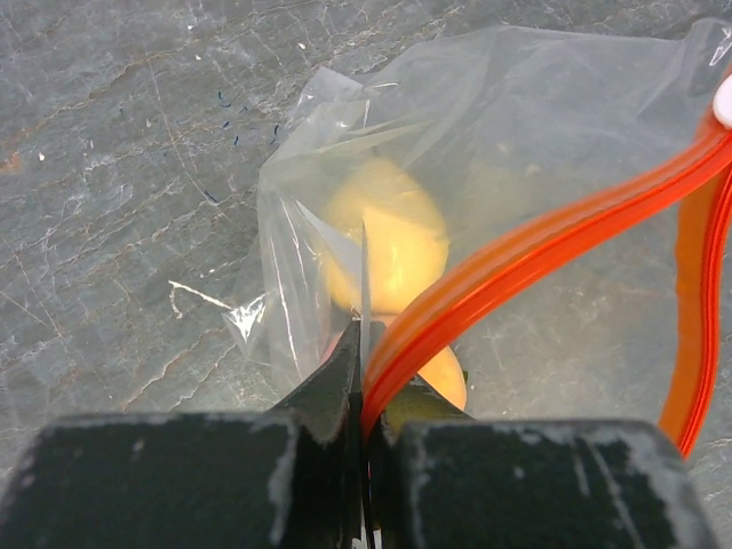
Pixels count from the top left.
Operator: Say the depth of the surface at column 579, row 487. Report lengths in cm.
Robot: That's 3.0 cm.
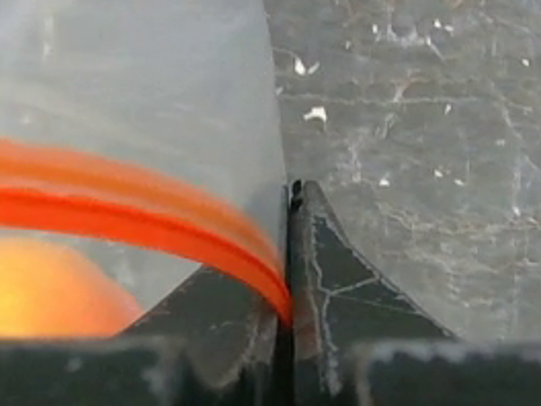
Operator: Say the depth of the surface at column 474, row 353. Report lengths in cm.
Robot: That's 3.5 cm.
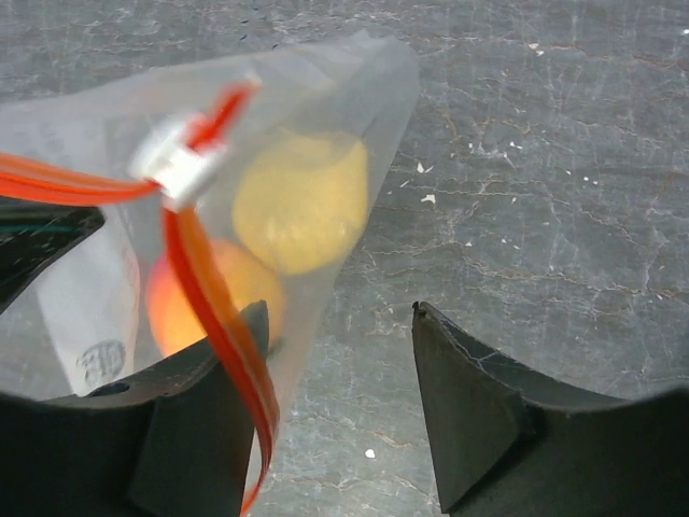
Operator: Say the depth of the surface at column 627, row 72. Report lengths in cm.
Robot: That's 31.6 cm.
